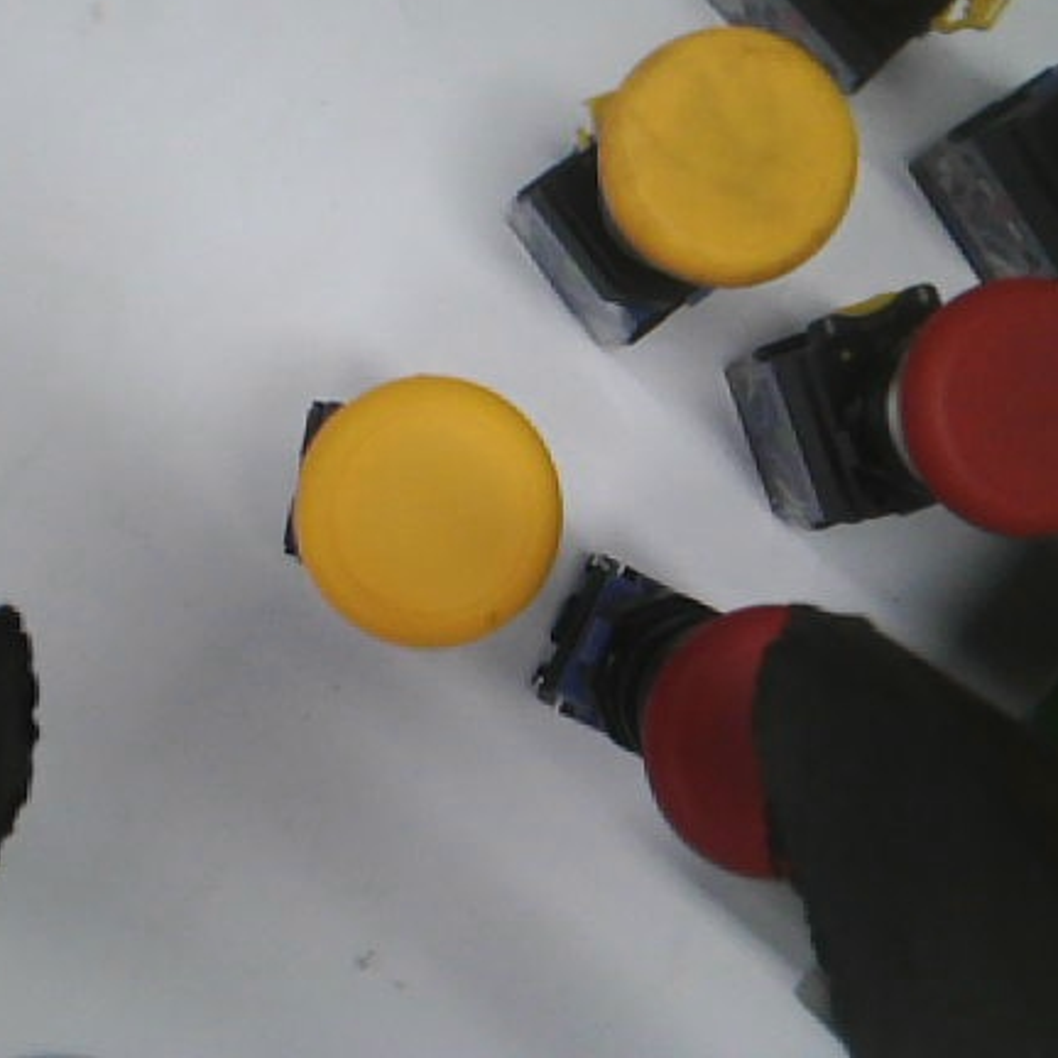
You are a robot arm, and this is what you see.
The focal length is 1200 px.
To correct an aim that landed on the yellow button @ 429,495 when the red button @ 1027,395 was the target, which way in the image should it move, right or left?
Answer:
Right.
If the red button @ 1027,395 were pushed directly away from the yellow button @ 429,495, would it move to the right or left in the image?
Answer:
Right.
